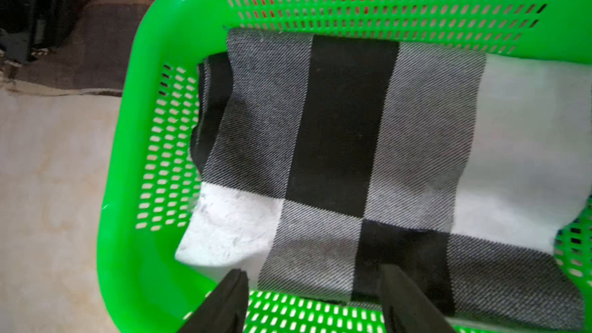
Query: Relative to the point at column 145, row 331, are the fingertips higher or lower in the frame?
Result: In the frame, the fingertips appear higher than the point at column 145, row 331.
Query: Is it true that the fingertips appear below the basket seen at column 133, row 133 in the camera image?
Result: Yes.
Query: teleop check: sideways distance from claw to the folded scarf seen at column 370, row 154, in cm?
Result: 5.5 centimeters right, more or less.
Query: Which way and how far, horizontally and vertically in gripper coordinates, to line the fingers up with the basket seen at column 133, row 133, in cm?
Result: Move 14.0 centimeters left and 2.5 centimeters up.
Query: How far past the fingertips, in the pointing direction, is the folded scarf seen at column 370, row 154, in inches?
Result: 5.0 inches in the pointing direction.
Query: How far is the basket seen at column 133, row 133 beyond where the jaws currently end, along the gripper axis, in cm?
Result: About 10.4 centimeters.
